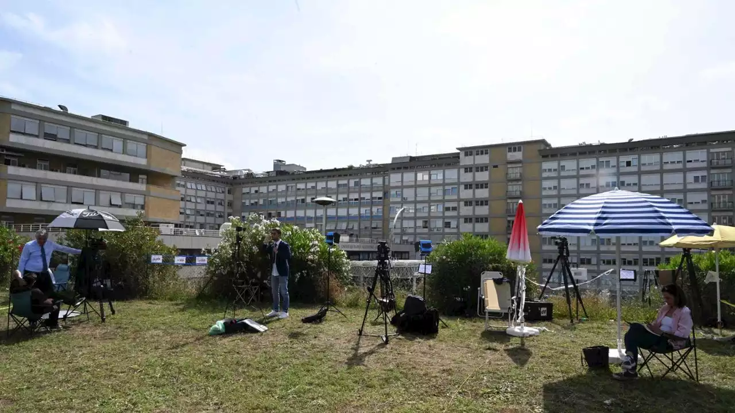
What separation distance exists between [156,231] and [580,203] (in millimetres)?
12092

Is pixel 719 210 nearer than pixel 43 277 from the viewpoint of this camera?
No

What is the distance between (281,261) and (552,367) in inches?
209

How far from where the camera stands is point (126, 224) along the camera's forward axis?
1475 cm

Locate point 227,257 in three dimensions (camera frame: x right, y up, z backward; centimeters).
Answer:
(-366, -134, -1326)

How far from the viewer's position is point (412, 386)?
548 centimetres

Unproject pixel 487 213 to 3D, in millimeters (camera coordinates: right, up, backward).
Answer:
(17433, -962, -74000)

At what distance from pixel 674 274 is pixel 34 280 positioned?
11096 millimetres

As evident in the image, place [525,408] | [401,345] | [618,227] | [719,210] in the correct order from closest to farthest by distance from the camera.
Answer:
[525,408]
[618,227]
[401,345]
[719,210]

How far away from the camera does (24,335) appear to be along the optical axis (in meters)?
7.97

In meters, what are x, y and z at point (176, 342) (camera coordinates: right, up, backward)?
(-2.87, -2.04, -7.63)

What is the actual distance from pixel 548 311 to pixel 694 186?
64232 mm

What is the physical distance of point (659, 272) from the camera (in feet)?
35.0

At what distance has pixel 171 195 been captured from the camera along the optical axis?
168 feet

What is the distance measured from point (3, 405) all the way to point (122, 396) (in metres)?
1.06

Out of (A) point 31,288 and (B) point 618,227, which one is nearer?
(B) point 618,227

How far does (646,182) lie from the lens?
212ft

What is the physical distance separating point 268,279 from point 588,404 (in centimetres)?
905

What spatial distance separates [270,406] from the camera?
4906mm

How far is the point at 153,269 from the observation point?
14.1 meters

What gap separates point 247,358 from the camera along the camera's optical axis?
6.58 metres

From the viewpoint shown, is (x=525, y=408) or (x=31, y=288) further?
(x=31, y=288)

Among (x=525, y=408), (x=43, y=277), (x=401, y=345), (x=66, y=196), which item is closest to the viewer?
(x=525, y=408)
